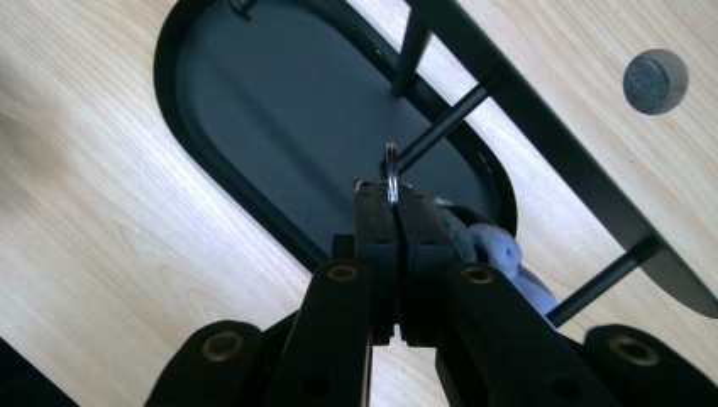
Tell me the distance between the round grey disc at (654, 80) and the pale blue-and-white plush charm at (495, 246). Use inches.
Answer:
Roughly 10.1 inches.
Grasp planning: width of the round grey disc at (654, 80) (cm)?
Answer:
Roughly 5.0 centimeters.
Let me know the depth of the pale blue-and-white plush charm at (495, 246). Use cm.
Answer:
Roughly 13.9 centimeters.
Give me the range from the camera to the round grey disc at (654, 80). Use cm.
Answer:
Roughly 28.5 centimeters.
